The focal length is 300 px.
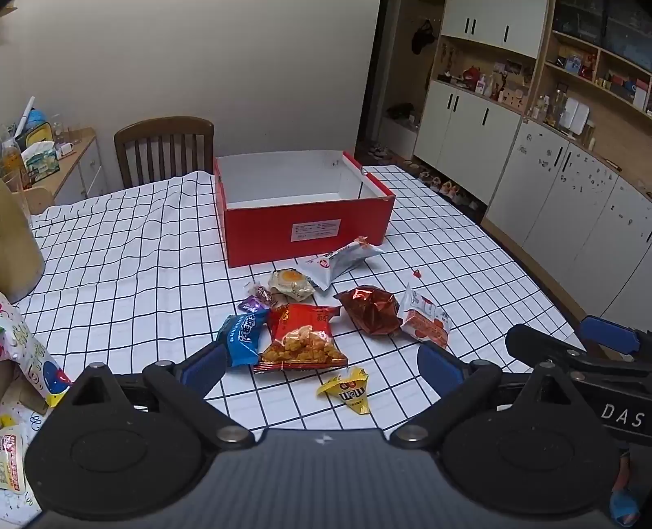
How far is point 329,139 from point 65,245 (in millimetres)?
1299

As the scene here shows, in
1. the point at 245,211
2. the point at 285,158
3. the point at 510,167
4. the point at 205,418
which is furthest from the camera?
the point at 510,167

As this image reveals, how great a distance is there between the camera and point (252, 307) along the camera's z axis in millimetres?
401

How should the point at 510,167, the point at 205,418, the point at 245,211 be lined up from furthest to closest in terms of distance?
the point at 510,167
the point at 245,211
the point at 205,418

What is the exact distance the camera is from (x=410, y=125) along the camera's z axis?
2673 mm

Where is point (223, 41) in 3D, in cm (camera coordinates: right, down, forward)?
(-39.8, -92.7, 92.0)

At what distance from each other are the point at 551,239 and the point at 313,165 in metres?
1.88

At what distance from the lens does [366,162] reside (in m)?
2.84

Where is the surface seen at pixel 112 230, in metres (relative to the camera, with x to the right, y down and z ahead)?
(-0.414, -0.082, 0.495)

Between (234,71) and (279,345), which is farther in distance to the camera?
(234,71)

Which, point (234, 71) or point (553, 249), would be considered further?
point (553, 249)

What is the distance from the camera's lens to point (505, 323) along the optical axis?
17.37 inches

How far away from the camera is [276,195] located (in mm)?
631

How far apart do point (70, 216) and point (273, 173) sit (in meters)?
0.49

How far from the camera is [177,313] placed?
0.38m

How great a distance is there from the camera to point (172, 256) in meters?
0.47

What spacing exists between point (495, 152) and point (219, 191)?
219.3 cm

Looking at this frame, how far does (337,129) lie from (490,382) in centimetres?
155.0

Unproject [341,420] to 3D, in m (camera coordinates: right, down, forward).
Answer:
(0.021, 0.163, 0.305)

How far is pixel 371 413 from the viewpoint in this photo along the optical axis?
31.5 cm

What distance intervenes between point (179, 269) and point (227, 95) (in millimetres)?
999

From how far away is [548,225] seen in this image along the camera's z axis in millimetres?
1638

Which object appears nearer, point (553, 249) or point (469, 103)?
point (553, 249)
